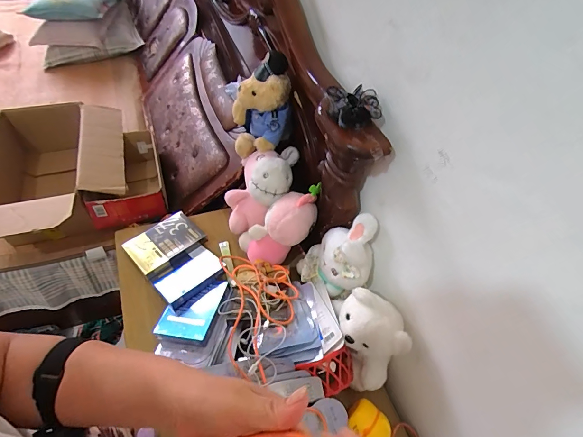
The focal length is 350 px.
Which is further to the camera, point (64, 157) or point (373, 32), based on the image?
point (64, 157)

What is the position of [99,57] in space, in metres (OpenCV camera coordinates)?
(-0.900, -0.759, 1.535)

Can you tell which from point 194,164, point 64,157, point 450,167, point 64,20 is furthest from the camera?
point 64,20

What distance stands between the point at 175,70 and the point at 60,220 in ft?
2.436

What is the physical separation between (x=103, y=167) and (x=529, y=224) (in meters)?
0.958

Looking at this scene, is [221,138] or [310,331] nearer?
[310,331]

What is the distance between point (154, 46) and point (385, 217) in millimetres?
1300

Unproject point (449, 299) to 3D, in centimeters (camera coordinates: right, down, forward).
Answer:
(24.2, 12.5, 56.2)

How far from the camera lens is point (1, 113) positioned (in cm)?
101.1

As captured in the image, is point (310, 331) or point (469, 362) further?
point (310, 331)

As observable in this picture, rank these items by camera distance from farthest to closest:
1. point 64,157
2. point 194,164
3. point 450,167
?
1. point 64,157
2. point 194,164
3. point 450,167

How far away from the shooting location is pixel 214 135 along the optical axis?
1010 millimetres

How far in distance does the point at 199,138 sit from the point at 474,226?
0.782 m

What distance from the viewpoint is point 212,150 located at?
0.963 m

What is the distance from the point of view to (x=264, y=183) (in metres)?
0.782

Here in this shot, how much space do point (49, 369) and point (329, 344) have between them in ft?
1.546

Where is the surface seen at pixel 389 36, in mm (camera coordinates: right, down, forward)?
(153, -292, 571)

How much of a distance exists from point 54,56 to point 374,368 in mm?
1767

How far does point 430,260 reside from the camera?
23.03 inches

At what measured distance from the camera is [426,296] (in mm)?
606

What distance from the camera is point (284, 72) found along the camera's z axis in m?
0.777

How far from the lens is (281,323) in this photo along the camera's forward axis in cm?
68.1

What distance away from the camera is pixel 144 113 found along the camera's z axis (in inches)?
51.02
